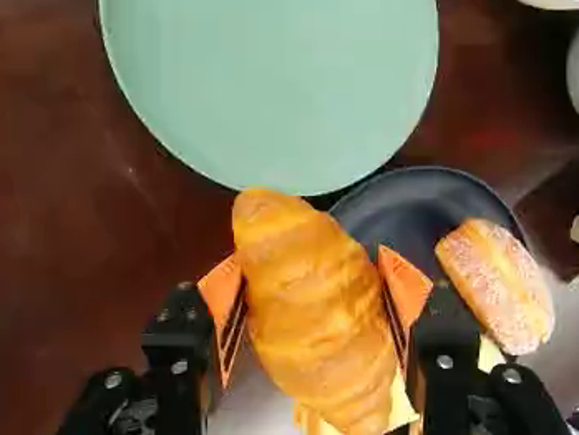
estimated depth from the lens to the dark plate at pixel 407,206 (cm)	34.3
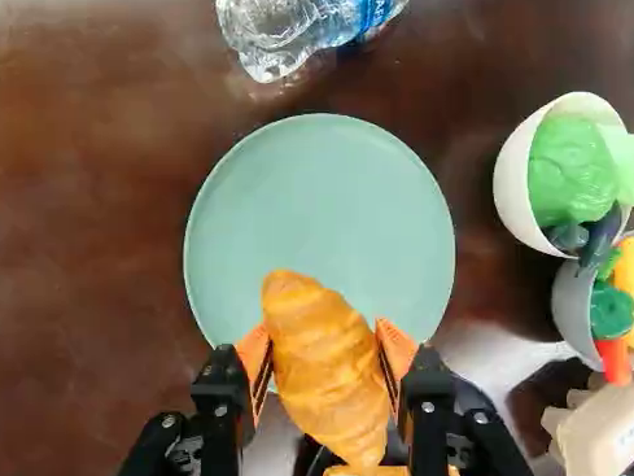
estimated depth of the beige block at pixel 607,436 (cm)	31.7
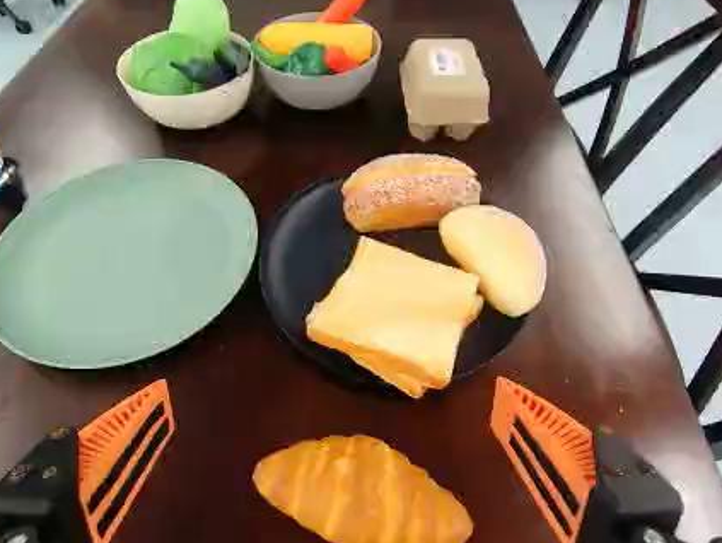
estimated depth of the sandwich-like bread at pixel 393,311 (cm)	31.8
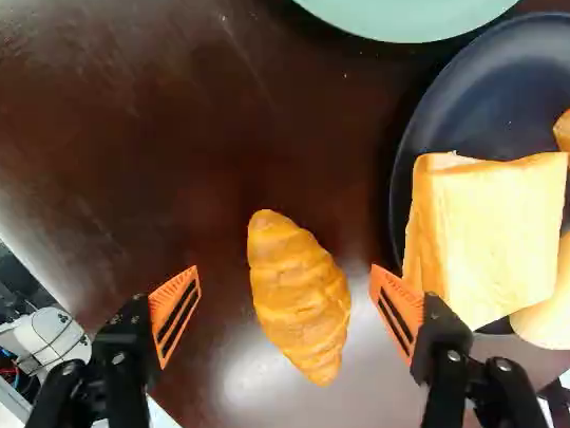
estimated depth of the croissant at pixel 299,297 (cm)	15.8
